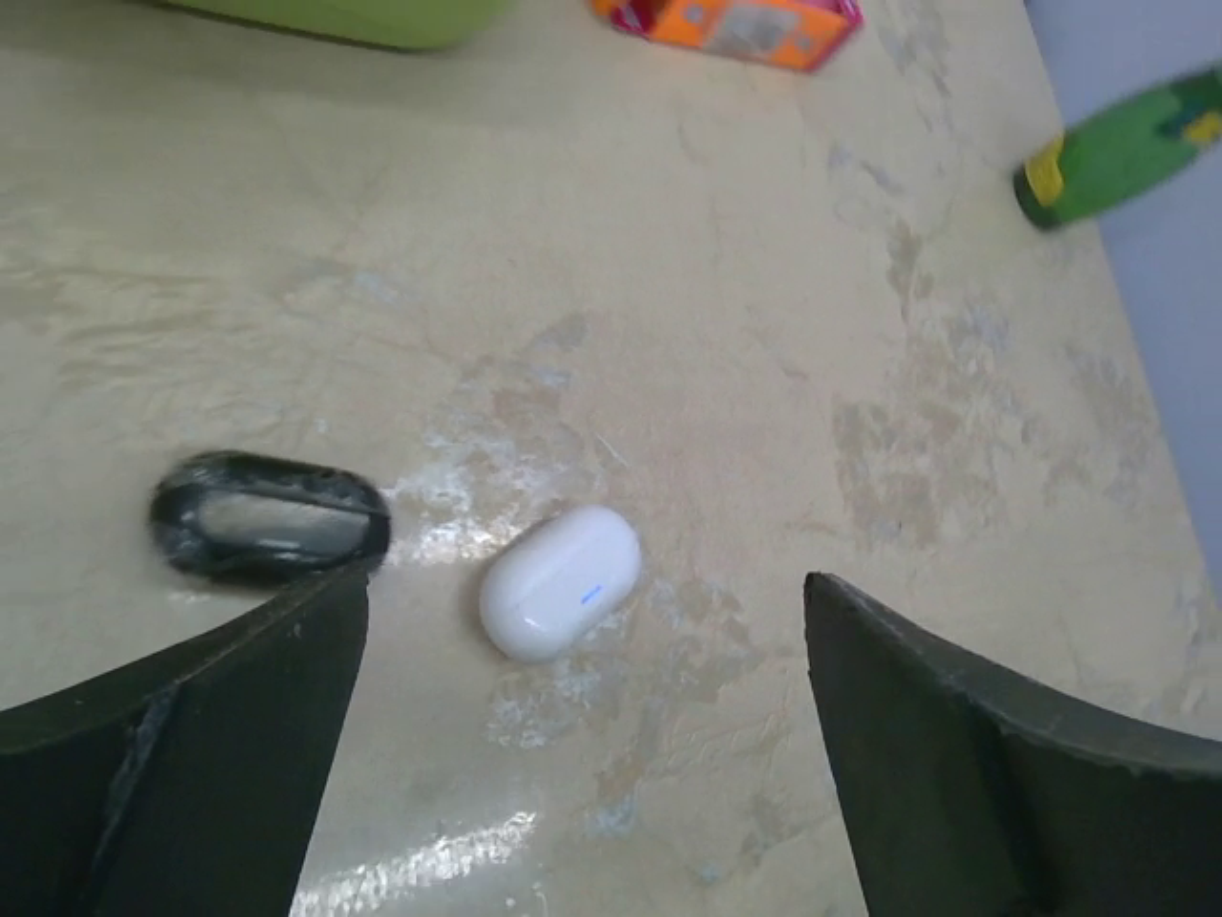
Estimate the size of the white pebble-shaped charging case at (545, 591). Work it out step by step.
Actual size ≈ 6.6 cm
Opposite edges: (491, 637), (627, 523)
Apparent size = √((627 - 491)² + (637 - 523)²) = 177 px
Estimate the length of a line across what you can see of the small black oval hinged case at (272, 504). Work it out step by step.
Actual size ≈ 3.8 cm
Opposite edges: (259, 586), (281, 458)
Apparent size = √((281 - 259)² + (586 - 458)²) = 130 px
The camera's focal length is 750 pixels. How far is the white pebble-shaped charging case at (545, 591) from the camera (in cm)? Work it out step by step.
Depth = focal length · actual size / apparent size = 750 · 6.6 / 177 = 28.0 cm
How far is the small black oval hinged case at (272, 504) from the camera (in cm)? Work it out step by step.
Depth = focal length · actual size / apparent size = 750 · 3.8 / 130 = 21.9 cm
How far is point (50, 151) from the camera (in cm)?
22.9
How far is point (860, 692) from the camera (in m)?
0.114
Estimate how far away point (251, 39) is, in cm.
27.2
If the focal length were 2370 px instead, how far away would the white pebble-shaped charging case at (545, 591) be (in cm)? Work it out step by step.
Depth = focal length · actual size / apparent size = 2370 · 6.6 / 177 = 88.4 cm
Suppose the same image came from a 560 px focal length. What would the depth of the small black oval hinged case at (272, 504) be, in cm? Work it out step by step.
Depth = focal length · actual size / apparent size = 560 · 3.8 / 130 = 16.4 cm
